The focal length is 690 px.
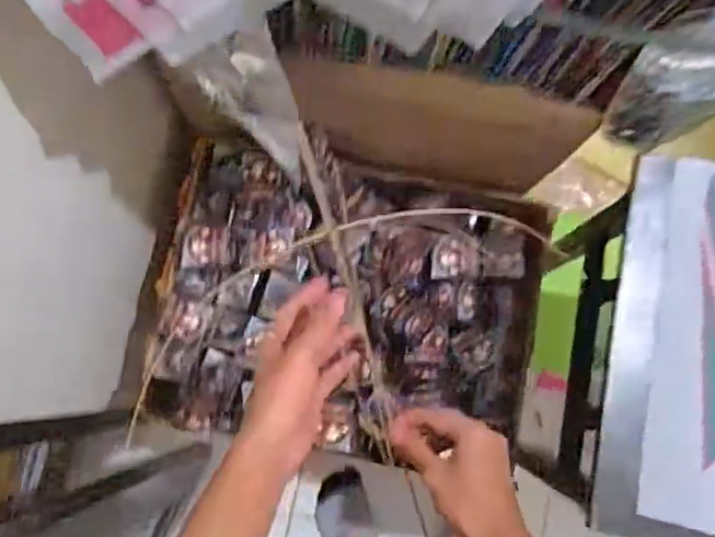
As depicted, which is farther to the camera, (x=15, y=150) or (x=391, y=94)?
(x=391, y=94)

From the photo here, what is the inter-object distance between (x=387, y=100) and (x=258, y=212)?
24.2 centimetres

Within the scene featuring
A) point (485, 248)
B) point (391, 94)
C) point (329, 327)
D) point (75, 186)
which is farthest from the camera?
point (485, 248)

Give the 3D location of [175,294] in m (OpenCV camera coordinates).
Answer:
(-0.263, 0.037, 1.001)

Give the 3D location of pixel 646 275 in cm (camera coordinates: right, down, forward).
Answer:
(30.0, 0.7, 71.8)

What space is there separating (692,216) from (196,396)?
686 mm

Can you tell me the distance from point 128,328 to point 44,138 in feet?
1.542

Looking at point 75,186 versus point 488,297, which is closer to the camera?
point 75,186

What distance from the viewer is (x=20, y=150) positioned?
29.04 inches

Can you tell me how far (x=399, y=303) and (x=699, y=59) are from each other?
48.7 centimetres

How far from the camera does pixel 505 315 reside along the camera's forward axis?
1.103 metres

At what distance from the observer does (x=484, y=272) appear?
1.054m

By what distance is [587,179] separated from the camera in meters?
1.452

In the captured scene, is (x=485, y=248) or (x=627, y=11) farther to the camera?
(x=485, y=248)

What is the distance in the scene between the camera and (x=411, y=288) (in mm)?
985

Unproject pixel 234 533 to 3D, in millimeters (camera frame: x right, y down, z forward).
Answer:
(-85, 184, 481)

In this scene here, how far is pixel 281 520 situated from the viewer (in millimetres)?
1380

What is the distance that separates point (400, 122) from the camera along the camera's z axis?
94.8 centimetres

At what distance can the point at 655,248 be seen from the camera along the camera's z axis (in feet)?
2.368

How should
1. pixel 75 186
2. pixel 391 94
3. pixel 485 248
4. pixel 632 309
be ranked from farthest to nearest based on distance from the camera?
pixel 485 248, pixel 391 94, pixel 75 186, pixel 632 309

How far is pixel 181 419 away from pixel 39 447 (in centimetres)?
40.9

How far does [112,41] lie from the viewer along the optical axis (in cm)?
54.9

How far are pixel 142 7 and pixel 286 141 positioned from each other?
0.834ft
